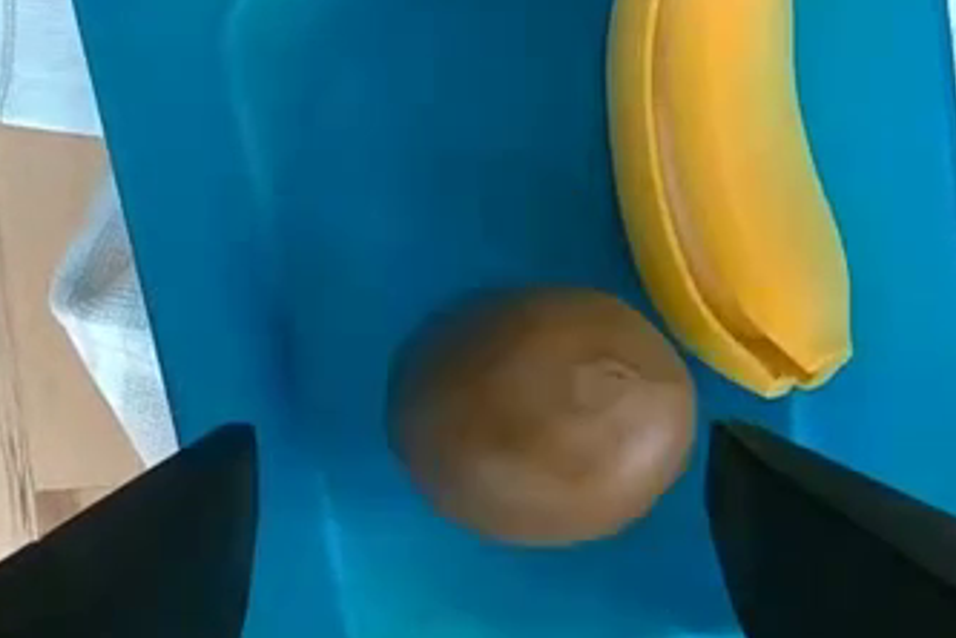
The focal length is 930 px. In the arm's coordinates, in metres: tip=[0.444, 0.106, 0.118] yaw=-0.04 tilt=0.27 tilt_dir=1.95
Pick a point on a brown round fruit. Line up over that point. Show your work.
Brown round fruit: at (546, 415)
Spot straight below the gripper: (500, 385)
Gap right in the image ≈ 0.007 m
Gap up in the image ≈ -0.004 m
Image right, in the arm's axes = (cos(yaw), sin(yaw)) = (cos(-0.04), sin(-0.04)) = (0.999, -0.040)
Image up, in the arm's axes = (-sin(yaw), cos(yaw)) = (0.040, 0.999)
Move = gap right × image right + gap up × image up = 0.007 × (0.999, -0.040) + (-0.004) × (0.040, 0.999) = (0.007, -0.004) m
New position = tip + move = (0.444, 0.106) + (0.007, -0.004) = (0.451, 0.102) m
Distance to move = √(0.007² + (-0.004)²) = 0.008 m
Lined up already (within 0.02 m)? 0.008 < 0.02, so yes
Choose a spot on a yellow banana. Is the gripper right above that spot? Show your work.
Yellow banana: at (733, 127)
Spot straight below the gripper: (500, 385)
Gap right in the image ≈ 0.040 m
Gap up in the image ≈ 0.044 m
Image right, in the arm's axes = (cos(yaw), sin(yaw)) = (cos(-0.04), sin(-0.04)) = (0.999, -0.040)
Image up, in the arm's axes = (-sin(yaw), cos(yaw)) = (0.040, 0.999)
Move = gap right × image right + gap up × image up = 0.040 × (0.999, -0.040) + 0.044 × (0.040, 0.999) = (0.042, 0.042) m
New position = tip + move = (0.444, 0.106) + (0.042, 0.042) = (0.486, 0.148) m
Distance to move = √(0.042² + 0.042²) = 0.059 m
Lined up (within 0.02 m)? 0.059 ≥ 0.02, so no
